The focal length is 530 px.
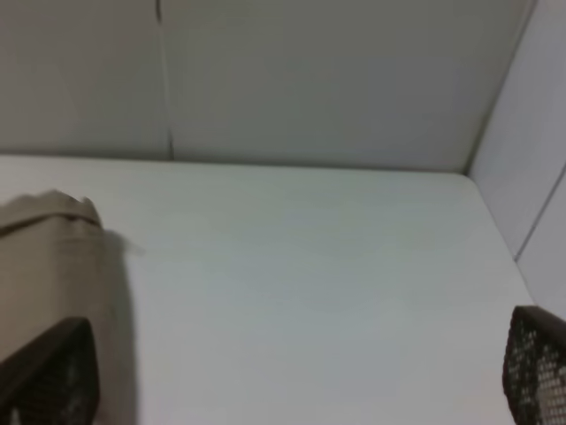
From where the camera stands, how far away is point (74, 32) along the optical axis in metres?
0.569

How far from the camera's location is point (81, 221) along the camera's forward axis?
1.743 ft

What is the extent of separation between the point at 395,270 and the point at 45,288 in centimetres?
35.2

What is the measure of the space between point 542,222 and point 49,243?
1.615 feet

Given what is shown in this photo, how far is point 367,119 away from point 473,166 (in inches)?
6.79

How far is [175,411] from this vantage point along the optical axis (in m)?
0.443

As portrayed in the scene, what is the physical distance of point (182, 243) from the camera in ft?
1.940

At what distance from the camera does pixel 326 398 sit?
0.462 m

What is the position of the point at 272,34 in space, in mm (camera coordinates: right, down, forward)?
(-9, -201, 590)

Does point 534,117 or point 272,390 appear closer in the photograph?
point 272,390

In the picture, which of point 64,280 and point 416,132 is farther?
point 416,132

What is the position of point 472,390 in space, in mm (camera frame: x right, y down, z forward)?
(171, 154, 479)

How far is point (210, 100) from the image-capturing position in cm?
64.3

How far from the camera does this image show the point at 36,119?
0.646 m

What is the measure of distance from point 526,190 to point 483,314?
0.153 metres

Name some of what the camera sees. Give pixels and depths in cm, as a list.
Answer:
- jeans (53, 266): 47.8 cm
- side wall (531, 159): 59.0 cm

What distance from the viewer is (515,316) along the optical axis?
0.383 ft

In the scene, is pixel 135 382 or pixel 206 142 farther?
pixel 206 142
